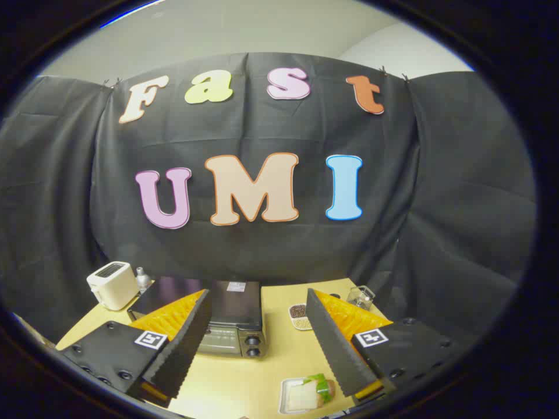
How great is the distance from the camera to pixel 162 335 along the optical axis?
0.057 metres

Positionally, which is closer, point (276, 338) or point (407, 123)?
point (276, 338)

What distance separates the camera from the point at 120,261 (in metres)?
0.733

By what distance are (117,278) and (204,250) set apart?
0.406 m

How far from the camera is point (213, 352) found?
31.8 cm

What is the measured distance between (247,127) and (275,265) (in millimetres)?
667

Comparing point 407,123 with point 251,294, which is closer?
point 251,294

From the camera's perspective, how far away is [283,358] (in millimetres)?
368

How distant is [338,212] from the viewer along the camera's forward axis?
78.0cm

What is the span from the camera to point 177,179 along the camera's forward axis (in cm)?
70.1

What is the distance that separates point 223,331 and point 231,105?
0.884 m

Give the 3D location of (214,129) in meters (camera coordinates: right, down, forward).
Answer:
(-0.256, -0.378, 0.682)

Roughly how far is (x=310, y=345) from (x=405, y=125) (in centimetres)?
114.9

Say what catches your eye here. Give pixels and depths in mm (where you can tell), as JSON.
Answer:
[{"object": "clear glass jar", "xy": [362, 296]}, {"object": "small grey bottle", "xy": [142, 280], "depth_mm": 511}, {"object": "small white tray", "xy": [284, 401]}, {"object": "sandwich", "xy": [315, 391]}, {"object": "yellow table", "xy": [281, 360]}, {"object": "dark toaster oven", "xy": [234, 320], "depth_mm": 334}]

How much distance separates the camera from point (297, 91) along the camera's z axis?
0.680 metres

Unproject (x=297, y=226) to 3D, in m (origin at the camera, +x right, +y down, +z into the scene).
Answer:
(0.076, 0.077, 0.776)

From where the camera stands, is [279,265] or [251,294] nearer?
[251,294]

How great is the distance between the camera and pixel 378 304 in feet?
3.030
